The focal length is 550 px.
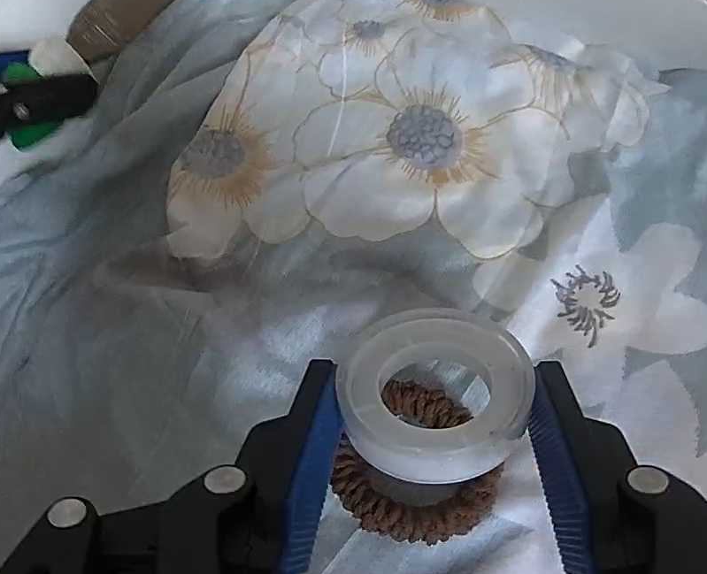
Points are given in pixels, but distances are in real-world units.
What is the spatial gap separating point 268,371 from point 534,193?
0.350 ft

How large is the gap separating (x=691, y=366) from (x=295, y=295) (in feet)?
0.434

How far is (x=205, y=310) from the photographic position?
199 mm

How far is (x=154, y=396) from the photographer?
191 millimetres

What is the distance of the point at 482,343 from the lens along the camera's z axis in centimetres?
12.3

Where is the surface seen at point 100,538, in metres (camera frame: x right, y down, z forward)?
(-0.043, 0.042, 0.076)

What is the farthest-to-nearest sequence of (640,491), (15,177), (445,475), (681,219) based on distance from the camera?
(15,177) > (681,219) > (445,475) > (640,491)

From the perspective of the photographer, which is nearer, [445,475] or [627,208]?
[445,475]

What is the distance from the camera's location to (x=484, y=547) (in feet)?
0.465

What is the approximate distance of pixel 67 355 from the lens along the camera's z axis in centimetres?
21.3

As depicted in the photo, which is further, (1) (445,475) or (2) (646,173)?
(2) (646,173)

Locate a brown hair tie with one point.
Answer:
[412, 515]

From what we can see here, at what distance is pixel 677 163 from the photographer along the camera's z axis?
166 mm

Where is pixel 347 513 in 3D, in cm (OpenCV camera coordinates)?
(-0.4, 6.9, 15.6)

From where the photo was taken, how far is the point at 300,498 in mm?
86

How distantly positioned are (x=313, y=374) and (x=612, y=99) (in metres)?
0.148

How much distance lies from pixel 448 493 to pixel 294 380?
0.218 feet

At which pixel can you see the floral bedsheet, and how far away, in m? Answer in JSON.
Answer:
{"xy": [655, 344], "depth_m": 0.148}

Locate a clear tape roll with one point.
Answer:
(440, 401)

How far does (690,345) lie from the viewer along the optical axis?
0.144 meters
